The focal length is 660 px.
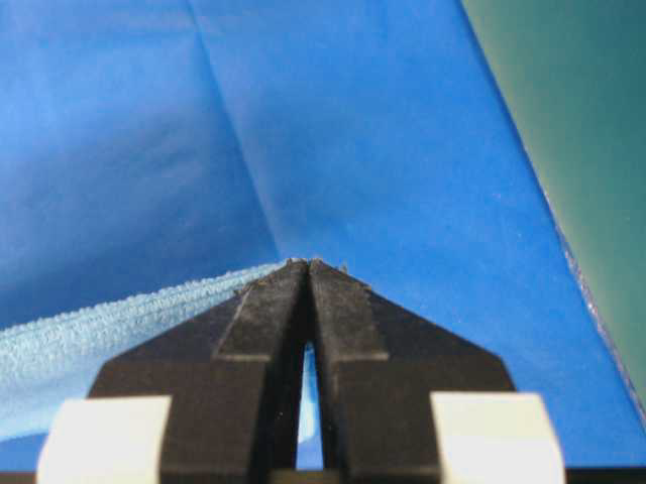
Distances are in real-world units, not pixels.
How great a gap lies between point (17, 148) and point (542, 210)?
0.279 metres

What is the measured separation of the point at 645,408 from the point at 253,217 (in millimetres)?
217

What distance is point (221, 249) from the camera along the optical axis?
33.7 centimetres

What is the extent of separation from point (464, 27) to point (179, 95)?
16.8cm

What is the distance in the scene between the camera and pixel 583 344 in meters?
0.333

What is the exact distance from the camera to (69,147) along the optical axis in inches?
13.57

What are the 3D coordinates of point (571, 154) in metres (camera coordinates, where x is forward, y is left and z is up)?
(0.362, -0.139, 0.053)

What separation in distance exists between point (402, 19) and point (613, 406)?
23.9 cm

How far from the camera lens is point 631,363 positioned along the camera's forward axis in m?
0.328

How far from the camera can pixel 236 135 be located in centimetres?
35.4

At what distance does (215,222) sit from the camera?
0.341 meters

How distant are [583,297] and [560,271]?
0.058ft

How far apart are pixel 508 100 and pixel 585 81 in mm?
48

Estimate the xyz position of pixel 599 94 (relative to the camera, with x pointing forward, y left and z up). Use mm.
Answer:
(373, -159, 90)

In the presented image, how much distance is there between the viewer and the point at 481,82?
1.217ft

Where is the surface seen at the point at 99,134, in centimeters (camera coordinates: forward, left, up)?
(34.8, 11.7, 6.2)

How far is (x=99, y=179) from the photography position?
34.2 cm

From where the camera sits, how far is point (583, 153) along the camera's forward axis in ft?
1.188
